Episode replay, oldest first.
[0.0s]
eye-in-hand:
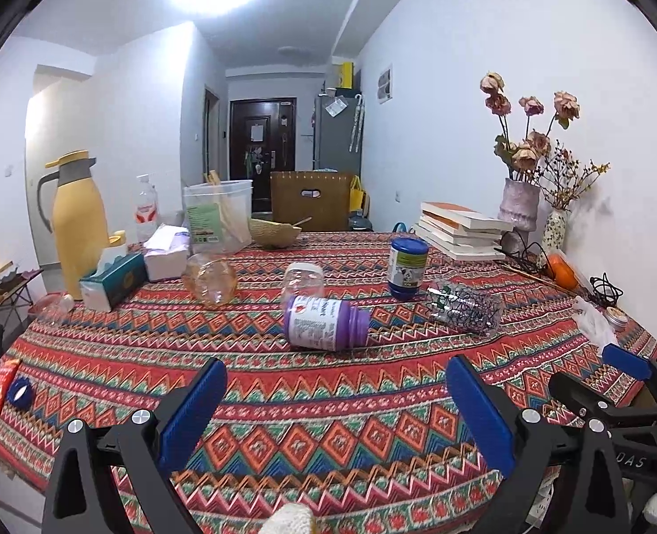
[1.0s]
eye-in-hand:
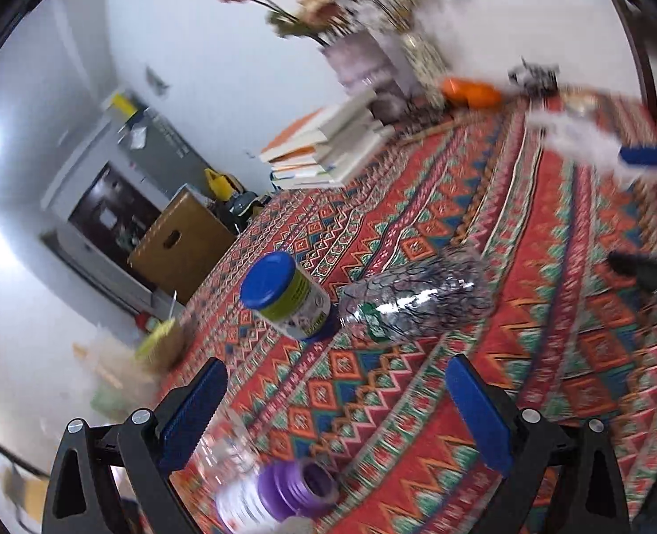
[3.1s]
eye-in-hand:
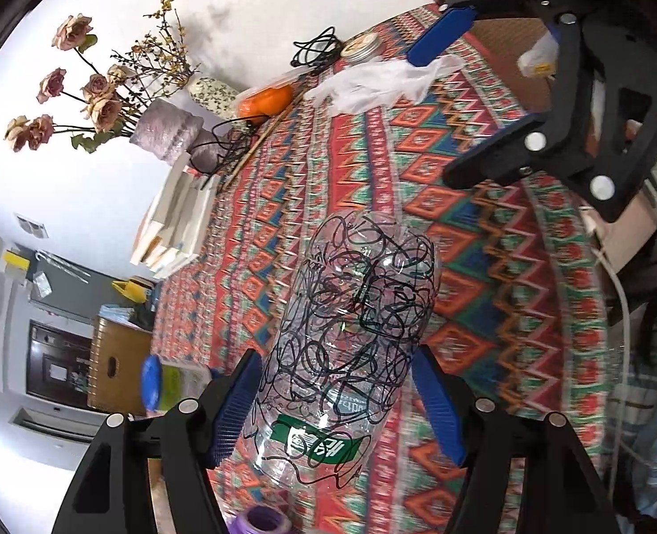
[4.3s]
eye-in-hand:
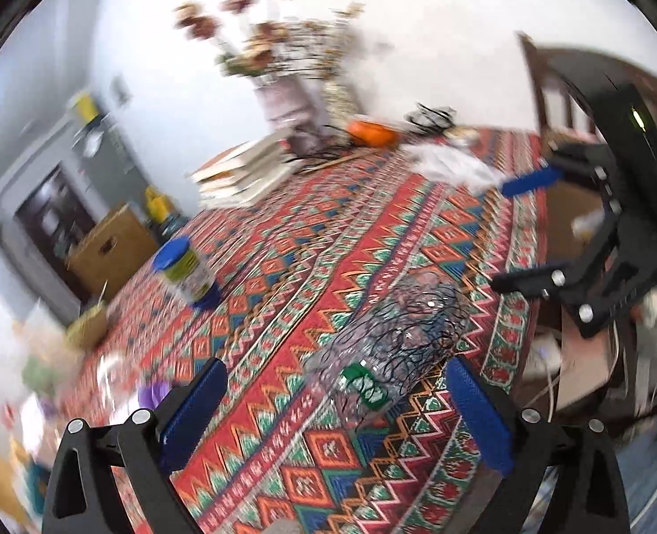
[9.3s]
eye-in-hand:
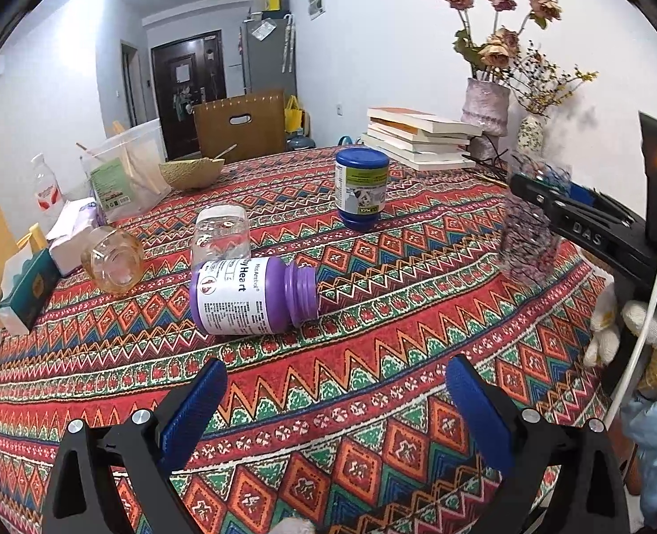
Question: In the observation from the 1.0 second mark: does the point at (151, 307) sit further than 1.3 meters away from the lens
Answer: Yes.

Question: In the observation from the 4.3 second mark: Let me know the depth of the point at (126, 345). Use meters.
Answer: 0.371 meters.

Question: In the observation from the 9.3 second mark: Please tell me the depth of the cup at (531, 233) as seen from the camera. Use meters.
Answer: 0.195 meters.

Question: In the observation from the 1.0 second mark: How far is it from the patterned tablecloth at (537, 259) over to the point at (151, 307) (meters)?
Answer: 4.070 meters.

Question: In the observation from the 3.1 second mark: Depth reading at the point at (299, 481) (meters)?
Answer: 0.082 meters.

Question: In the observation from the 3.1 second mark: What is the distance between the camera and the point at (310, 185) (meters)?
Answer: 0.297 meters.

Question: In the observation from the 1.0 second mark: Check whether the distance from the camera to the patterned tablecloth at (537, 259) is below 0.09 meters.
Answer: No.

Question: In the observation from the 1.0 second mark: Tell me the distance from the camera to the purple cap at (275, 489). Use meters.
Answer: 0.140 meters.

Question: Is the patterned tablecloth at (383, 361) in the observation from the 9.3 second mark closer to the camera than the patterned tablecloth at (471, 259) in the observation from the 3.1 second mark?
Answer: No.

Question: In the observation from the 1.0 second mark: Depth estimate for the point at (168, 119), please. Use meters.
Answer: 2.103 meters.

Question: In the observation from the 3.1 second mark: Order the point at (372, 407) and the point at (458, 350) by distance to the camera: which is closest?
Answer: The point at (372, 407).

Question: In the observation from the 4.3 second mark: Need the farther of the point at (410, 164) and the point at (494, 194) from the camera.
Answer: The point at (410, 164).

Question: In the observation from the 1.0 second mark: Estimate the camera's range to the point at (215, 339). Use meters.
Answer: 0.416 meters.

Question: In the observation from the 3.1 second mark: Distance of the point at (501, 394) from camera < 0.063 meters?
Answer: No.

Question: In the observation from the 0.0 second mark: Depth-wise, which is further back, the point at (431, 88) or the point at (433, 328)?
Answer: The point at (431, 88).

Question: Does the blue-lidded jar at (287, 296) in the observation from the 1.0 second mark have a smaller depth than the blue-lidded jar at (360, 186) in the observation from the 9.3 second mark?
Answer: Yes.

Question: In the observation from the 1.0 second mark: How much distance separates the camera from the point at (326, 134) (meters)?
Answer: 0.434 meters.

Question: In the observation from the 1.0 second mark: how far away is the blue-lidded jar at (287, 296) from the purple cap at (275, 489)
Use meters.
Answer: 0.153 meters.

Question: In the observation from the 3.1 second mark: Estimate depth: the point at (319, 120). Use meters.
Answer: 0.341 meters.

